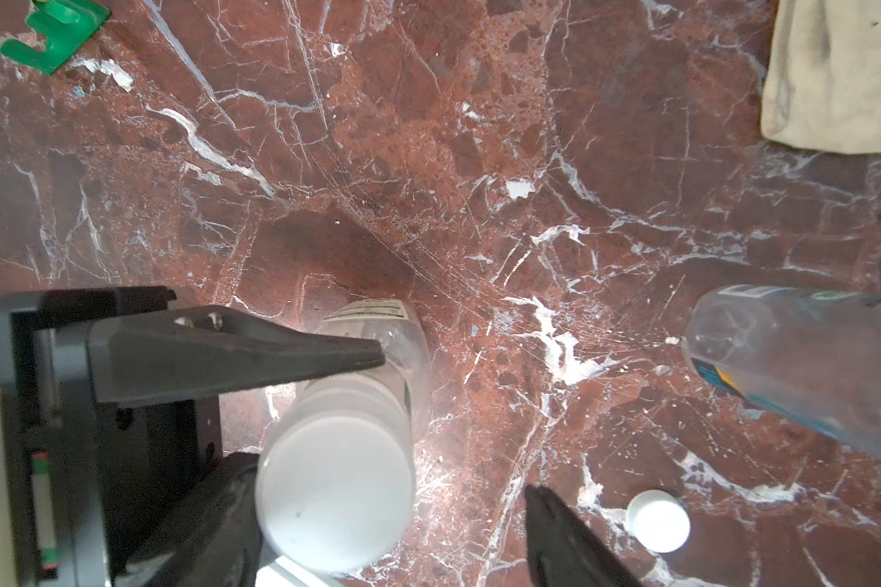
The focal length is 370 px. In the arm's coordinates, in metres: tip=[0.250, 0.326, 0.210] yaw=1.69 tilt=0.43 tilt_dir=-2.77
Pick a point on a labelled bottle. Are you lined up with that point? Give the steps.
Labelled bottle: at (823, 354)
Where the gripper would land: (393, 501)
Error right in the image ≈ 0.203 m
Error up in the image ≈ 0.019 m
Image right, in the arm's axes = (cos(yaw), sin(yaw)) = (cos(1.69), sin(1.69)) = (-0.119, 0.993)
Image up, in the arm's axes = (-sin(yaw), cos(yaw)) = (-0.993, -0.119)
Move = error right × image right + error up × image up = 0.203 × (-0.119, 0.993) + 0.019 × (-0.993, -0.119) = (-0.043, 0.199) m
Goal = tip + move = (0.250, 0.326) + (-0.043, 0.199) = (0.207, 0.525) m
Distance to move = √((-0.043)² + 0.199²) = 0.204 m
Lined up (within 0.02 m)? 0.204 ≥ 0.02, so no
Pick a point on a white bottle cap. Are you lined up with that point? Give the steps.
White bottle cap: at (656, 516)
Where the gripper would land: (393, 501)
Error right in the image ≈ 0.178 m
Error up in the image ≈ -0.115 m
Image right, in the arm's axes = (cos(yaw), sin(yaw)) = (cos(1.69), sin(1.69)) = (-0.119, 0.993)
Image up, in the arm's axes = (-sin(yaw), cos(yaw)) = (-0.993, -0.119)
Move = error right × image right + error up × image up = 0.178 × (-0.119, 0.993) + (-0.115) × (-0.993, -0.119) = (0.093, 0.190) m
Goal = tip + move = (0.250, 0.326) + (0.093, 0.190) = (0.343, 0.516) m
Distance to move = √(0.093² + 0.190²) = 0.212 m
Lined up (within 0.02 m)? 0.212 ≥ 0.02, so no
